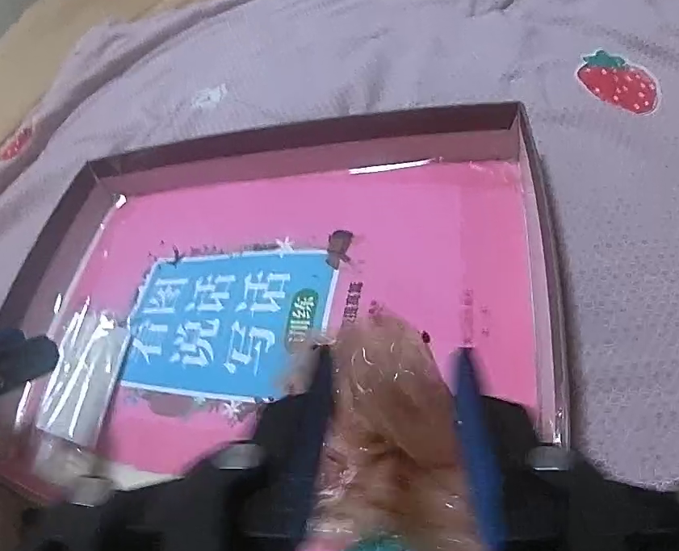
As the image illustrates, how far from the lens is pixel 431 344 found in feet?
0.69

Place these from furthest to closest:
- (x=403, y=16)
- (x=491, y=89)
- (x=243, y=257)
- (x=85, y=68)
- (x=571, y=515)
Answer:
(x=85, y=68), (x=403, y=16), (x=491, y=89), (x=243, y=257), (x=571, y=515)

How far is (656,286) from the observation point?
0.19m

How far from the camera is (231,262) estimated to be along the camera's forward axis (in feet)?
0.89

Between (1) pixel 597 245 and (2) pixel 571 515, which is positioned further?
(1) pixel 597 245

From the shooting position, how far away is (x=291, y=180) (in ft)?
0.98

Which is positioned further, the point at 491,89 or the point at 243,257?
the point at 491,89

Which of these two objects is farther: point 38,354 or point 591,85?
point 591,85

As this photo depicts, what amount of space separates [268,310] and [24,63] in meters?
0.92

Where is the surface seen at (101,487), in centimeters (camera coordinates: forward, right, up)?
(7.4, -4.2, -3.7)

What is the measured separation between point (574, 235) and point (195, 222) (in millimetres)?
222

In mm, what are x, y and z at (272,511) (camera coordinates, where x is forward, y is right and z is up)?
(73, -11, -38)

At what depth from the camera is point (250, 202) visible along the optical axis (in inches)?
11.78

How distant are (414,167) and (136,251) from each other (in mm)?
185

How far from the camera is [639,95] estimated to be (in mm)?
257

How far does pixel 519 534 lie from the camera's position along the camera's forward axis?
63mm

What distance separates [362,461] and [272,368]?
0.267ft

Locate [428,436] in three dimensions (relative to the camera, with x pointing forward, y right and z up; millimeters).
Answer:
(148, 27, -51)

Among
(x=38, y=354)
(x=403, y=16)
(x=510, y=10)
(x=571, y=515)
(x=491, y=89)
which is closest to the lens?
(x=571, y=515)

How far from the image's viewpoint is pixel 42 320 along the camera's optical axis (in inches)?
11.21

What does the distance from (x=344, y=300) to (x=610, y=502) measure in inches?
7.04

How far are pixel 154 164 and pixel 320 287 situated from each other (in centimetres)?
16.2

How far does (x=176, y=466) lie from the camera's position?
209mm
